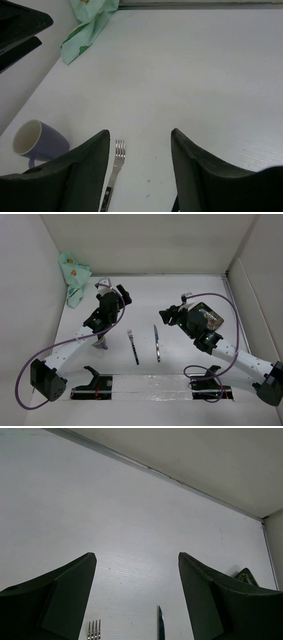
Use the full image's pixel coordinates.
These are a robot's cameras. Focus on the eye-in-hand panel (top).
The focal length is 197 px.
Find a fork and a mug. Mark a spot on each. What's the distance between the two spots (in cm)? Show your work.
Fork: at (113, 172), depth ≈ 41.7 cm
Mug: at (39, 139), depth ≈ 40.4 cm
Offset across the image ≈ 16.9 cm
Depth offset = 41.7 - 40.4 = 1.3 cm
Straight-line distance = sqrt(offset across the image^2 + depth offset^2) = sqrt(16.9^2 + 1.3^2) = 16.9 cm
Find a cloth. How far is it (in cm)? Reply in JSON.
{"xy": [91, 18], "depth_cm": 69.6}
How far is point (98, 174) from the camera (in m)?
0.107
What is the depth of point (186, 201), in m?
0.082
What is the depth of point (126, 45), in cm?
61.7
